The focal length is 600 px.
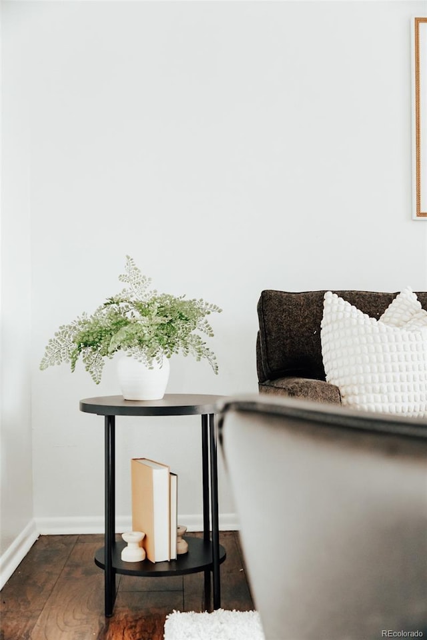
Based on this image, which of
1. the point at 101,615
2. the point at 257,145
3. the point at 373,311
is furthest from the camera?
the point at 257,145

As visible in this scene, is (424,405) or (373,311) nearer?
(424,405)

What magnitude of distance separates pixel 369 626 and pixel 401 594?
26 millimetres

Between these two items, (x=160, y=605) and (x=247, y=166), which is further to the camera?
(x=247, y=166)

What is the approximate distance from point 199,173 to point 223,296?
0.50m

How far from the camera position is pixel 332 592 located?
1.03 feet

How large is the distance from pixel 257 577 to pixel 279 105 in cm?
231

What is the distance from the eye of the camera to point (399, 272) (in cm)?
241

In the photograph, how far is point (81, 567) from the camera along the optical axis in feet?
6.41

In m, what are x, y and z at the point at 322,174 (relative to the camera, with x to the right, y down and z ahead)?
(0.44, -0.58, 2.40)

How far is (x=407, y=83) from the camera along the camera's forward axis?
7.97ft

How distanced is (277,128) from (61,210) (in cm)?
91

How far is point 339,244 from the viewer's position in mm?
2396

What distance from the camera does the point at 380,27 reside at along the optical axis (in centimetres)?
242

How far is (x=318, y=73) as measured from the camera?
240 cm

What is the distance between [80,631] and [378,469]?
4.83ft

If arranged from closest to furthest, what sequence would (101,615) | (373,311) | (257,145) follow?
1. (101,615)
2. (373,311)
3. (257,145)

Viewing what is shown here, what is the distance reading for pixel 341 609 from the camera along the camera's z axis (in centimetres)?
32

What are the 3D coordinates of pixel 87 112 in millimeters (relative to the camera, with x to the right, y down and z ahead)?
(-498, -819, 2357)

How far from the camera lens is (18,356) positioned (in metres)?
2.14

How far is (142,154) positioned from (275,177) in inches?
21.0

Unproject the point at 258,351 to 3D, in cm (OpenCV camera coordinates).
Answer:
(16, 11, 209)

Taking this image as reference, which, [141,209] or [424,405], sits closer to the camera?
[424,405]
